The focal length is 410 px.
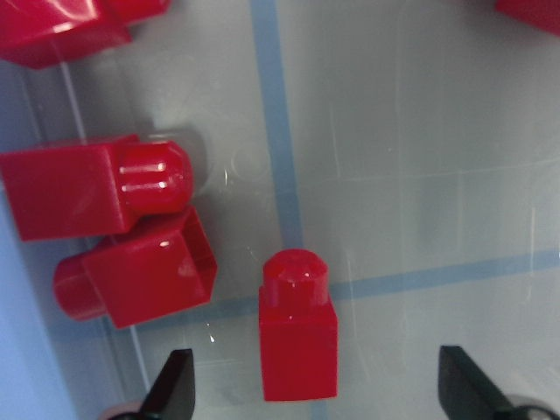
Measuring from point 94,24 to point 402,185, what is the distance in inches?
5.17

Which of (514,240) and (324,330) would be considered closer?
(324,330)

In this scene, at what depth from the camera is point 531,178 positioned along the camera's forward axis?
18.3cm

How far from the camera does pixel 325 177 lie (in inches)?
6.91

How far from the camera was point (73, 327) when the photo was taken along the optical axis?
166 millimetres

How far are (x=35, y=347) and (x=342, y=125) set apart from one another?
5.91 inches

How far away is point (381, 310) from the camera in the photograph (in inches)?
7.79

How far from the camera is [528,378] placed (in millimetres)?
217

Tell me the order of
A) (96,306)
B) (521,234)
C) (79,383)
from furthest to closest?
(521,234)
(79,383)
(96,306)

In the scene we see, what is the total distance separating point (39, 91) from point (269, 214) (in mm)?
101

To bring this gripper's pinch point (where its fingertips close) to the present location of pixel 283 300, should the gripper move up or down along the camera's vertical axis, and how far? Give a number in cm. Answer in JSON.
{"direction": "up", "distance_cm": 2.3}

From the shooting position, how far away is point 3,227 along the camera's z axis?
13.5 cm

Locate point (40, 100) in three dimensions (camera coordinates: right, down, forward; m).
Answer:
(-0.092, -0.042, 0.154)

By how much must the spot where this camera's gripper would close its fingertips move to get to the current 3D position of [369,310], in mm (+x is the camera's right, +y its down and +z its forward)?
(30, -10, 37)

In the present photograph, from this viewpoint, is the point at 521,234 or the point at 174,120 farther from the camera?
the point at 521,234

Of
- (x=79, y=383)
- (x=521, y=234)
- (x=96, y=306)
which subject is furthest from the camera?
(x=521, y=234)

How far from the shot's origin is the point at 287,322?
0.498ft

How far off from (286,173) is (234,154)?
0.078 ft

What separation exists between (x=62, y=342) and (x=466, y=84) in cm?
19.6

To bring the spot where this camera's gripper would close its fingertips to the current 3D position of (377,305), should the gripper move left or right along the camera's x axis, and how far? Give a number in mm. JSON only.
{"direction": "right", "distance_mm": 34}

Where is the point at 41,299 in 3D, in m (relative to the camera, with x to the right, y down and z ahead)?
(-0.090, 0.033, 0.152)

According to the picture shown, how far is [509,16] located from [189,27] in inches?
4.91

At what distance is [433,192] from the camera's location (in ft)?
0.597

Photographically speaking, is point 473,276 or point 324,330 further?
point 473,276

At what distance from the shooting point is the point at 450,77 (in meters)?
0.167

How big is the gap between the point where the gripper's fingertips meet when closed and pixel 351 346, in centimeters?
4.9

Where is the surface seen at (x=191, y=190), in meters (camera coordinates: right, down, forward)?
(-0.034, -0.008, 0.151)
